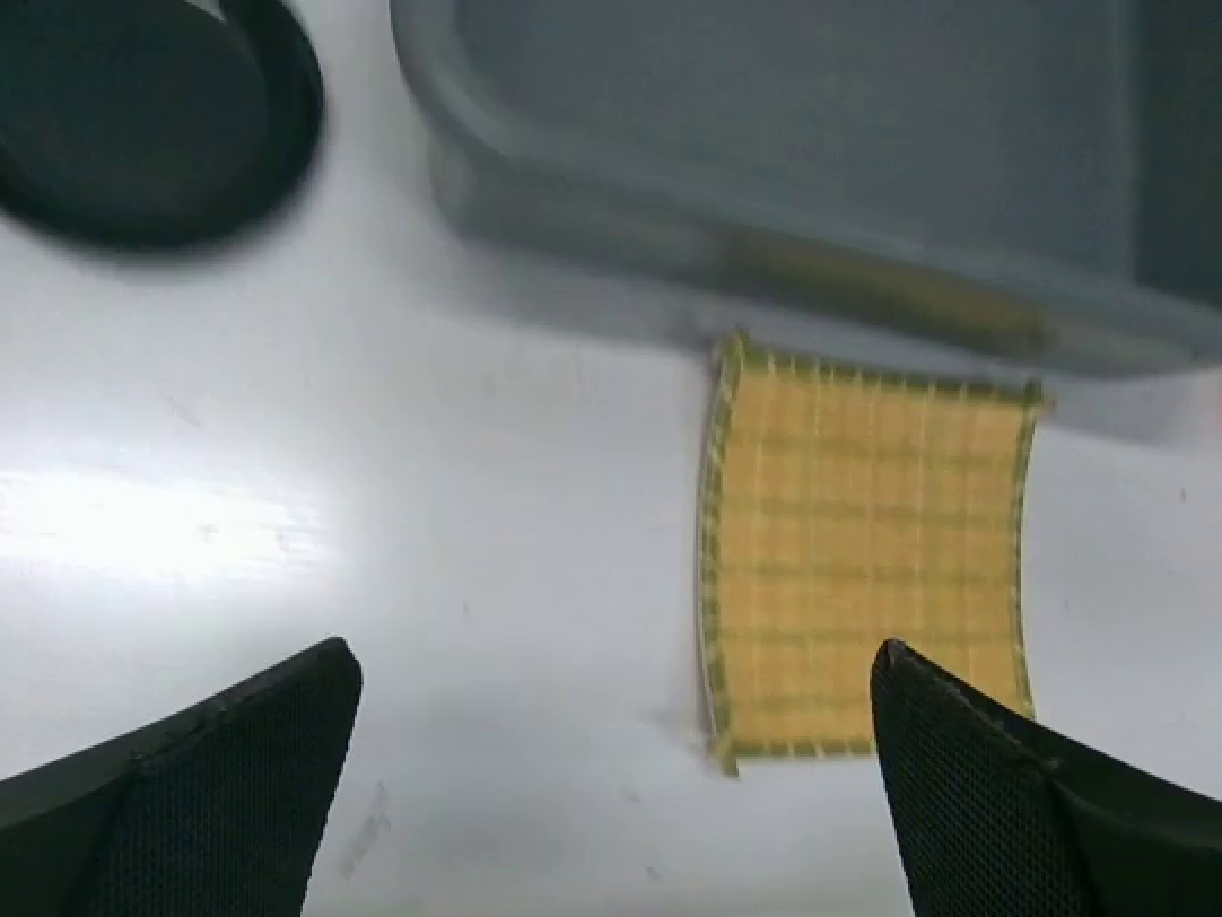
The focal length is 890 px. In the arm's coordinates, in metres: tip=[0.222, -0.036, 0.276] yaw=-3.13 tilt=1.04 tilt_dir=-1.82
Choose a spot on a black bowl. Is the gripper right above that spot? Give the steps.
Black bowl: at (114, 116)
Where the gripper would land: (395, 641)
Error right in the image ~ -0.121 m
Error up in the image ~ 0.210 m
Image right, in the arm's axes = (cos(yaw), sin(yaw)) = (cos(-3.13), sin(-3.13)) = (-1.000, -0.012)
Image up, in the arm's axes = (-sin(yaw), cos(yaw)) = (0.012, -1.000)
Move = error right * image right + error up * image up = -0.121 * (-1.000, -0.012) + 0.210 * (0.012, -1.000) = (0.124, -0.209) m
Goal = tip + move = (0.222, -0.036) + (0.124, -0.209) = (0.346, -0.245) m
Length of the move = sqrt(0.124**2 + (-0.209)**2) = 0.243 m
Lined up (within 0.02 m)? 0.243 >= 0.02, so no
